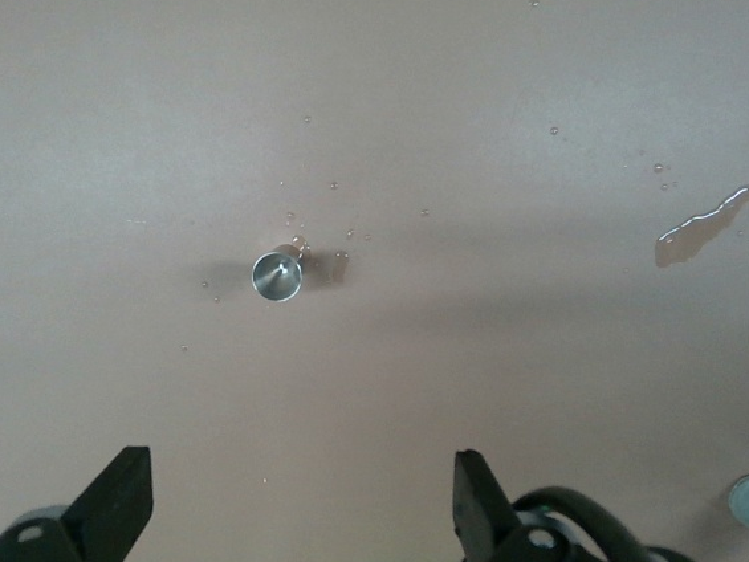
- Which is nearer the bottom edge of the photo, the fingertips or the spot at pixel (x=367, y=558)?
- The spot at pixel (x=367, y=558) is closer to the bottom edge than the fingertips.
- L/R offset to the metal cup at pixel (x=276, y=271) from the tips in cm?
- 5.6 cm to the left.
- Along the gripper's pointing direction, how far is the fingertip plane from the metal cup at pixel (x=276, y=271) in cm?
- Approximately 41.3 cm.
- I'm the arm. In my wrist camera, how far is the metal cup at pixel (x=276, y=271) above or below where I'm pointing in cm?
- 3.9 cm up in the tool frame.
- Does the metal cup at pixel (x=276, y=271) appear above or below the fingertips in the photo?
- In the photo, the metal cup at pixel (x=276, y=271) is above the fingertips.
